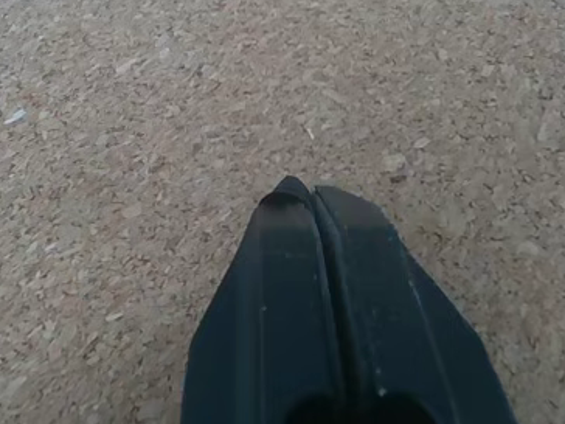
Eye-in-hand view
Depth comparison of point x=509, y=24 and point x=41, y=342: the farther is point x=509, y=24.
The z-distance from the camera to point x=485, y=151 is 11.2cm.
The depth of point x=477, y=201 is 10.7cm.
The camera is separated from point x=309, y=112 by 11.9cm.
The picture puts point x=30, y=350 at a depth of 9.7cm.
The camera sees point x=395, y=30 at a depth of 13.0cm.
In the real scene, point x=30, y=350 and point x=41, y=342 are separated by 0.2cm, point to point.
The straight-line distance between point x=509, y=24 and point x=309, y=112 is 4.9cm.
